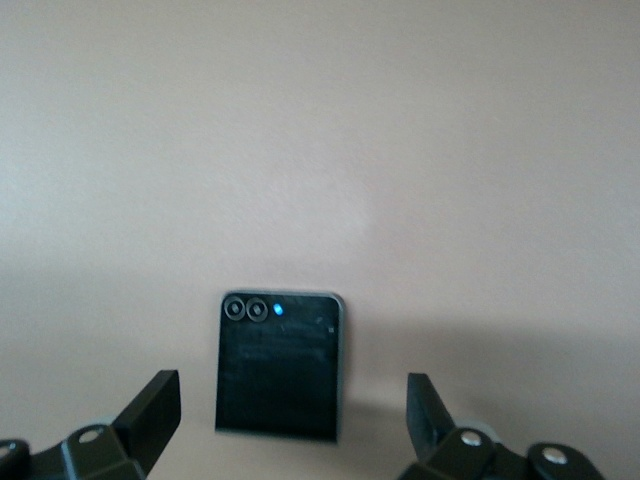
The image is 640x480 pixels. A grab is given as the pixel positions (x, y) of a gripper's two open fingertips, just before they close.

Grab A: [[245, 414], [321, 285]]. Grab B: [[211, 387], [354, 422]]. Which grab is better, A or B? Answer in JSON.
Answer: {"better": "B", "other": "finger_hits_object"}

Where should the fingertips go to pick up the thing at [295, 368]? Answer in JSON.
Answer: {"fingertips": [[210, 354], [358, 365]]}

